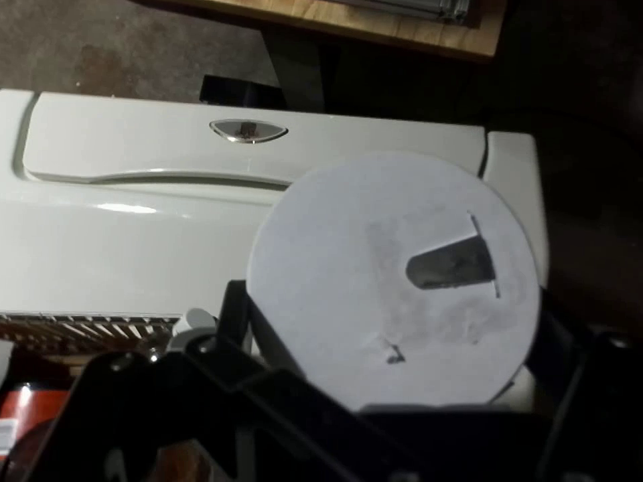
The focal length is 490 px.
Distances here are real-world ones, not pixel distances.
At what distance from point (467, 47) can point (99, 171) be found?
51.3 cm

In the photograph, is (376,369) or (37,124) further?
(37,124)

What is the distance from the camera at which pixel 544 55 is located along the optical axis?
1448 mm

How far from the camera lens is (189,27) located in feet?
5.030

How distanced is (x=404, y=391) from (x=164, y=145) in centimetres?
50.3

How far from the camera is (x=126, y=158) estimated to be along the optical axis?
0.561 metres

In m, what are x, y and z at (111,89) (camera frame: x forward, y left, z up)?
(1.523, 0.668, 0.483)

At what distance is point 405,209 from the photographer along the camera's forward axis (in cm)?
15.3

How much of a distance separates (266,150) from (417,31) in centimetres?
30.3

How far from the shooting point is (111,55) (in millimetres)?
1533

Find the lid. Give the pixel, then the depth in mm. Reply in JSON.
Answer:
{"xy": [339, 262], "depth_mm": 150}

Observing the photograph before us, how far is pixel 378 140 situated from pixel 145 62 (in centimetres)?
121.6

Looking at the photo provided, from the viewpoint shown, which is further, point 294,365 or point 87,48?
point 87,48

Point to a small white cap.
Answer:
(194, 325)

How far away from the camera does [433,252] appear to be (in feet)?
0.487

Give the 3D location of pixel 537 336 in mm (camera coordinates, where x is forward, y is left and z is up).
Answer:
(145, -61, -27)

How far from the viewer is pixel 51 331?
0.429 meters

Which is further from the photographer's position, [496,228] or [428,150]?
[428,150]

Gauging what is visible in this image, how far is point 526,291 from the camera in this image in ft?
0.472
